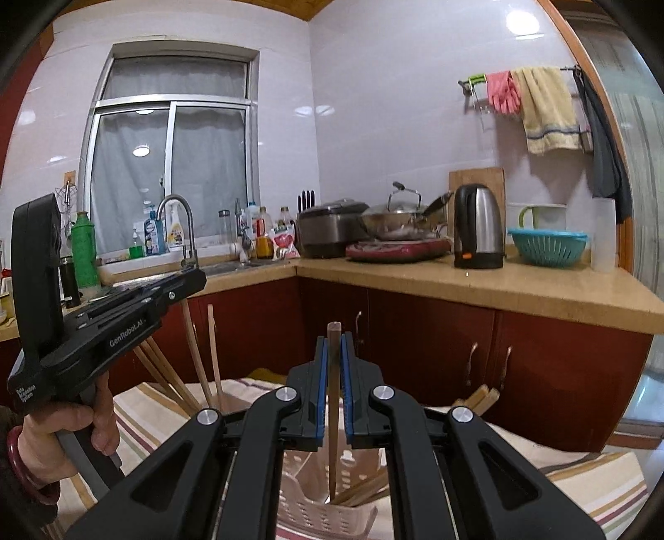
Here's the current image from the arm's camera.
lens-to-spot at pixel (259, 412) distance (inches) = 2.6
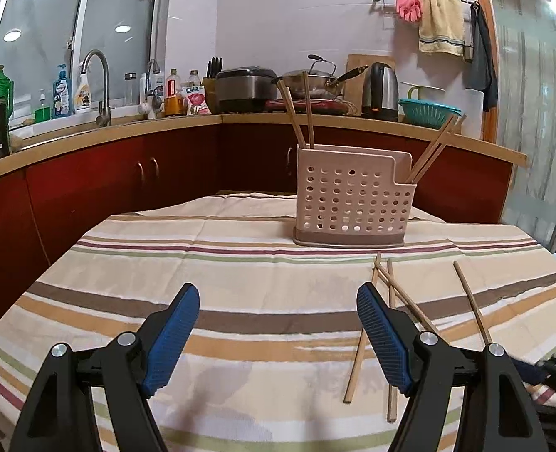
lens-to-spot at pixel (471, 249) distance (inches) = 14.5
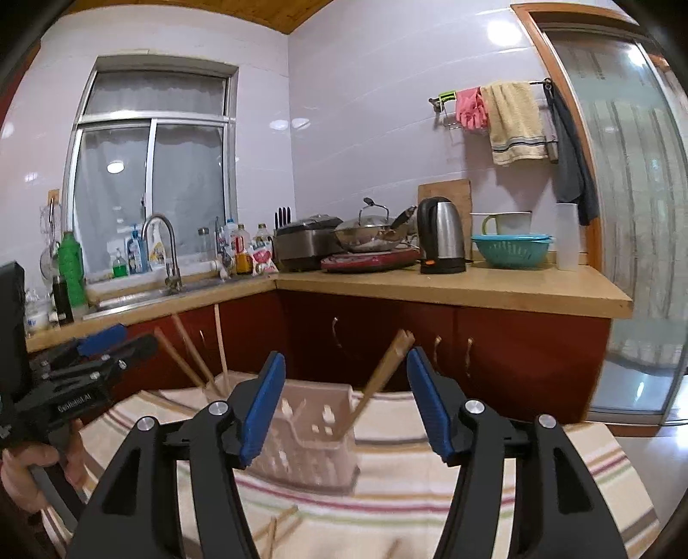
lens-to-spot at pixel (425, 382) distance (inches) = 3.7
